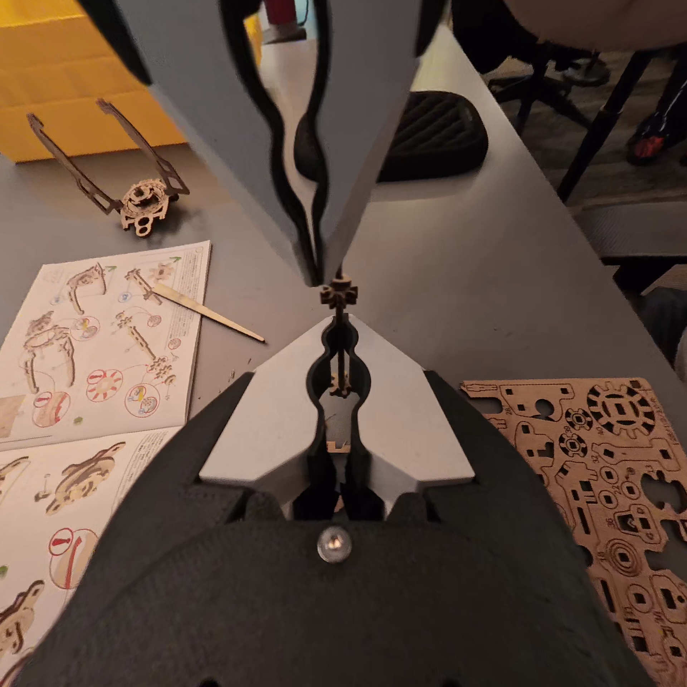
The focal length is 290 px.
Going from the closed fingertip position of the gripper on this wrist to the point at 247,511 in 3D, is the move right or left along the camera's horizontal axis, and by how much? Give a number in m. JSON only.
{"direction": "left", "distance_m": 0.019}

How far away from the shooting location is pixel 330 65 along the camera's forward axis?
0.062 m

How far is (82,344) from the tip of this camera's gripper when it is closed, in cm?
18.9

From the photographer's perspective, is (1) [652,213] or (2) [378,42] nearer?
(2) [378,42]

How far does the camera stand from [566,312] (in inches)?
7.41

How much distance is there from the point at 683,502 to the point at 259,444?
198 mm

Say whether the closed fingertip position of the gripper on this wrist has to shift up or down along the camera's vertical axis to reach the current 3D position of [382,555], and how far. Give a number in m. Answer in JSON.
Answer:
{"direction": "down", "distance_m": 0.050}

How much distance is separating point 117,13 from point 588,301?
24.9cm

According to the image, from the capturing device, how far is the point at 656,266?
0.388 metres

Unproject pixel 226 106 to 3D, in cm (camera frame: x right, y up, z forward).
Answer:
(-2.6, 5.3, 6.5)

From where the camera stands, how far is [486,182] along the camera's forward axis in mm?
257

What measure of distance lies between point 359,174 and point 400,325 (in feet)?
0.413

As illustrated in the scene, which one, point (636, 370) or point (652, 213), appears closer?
point (636, 370)

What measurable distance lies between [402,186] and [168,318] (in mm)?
226

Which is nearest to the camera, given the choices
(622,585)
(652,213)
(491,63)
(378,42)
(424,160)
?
(378,42)

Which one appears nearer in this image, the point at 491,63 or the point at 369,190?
the point at 369,190

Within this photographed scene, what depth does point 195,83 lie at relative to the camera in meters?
0.062

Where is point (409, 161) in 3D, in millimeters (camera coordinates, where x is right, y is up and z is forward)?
(58, 161, 254)

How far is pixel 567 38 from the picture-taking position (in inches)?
8.38

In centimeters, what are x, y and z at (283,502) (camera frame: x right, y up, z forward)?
(-1.5, -4.0, 7.2)

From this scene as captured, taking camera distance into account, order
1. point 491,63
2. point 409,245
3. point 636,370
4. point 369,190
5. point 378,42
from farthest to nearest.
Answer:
point 491,63 → point 409,245 → point 636,370 → point 369,190 → point 378,42

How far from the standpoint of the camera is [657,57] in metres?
1.756

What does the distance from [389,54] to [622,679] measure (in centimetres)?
11.4

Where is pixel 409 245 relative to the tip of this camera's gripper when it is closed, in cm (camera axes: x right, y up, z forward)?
(5.3, 6.3, 7.4)

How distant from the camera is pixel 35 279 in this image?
0.235 m

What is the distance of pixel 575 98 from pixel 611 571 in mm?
2362

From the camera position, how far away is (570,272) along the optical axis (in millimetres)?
203
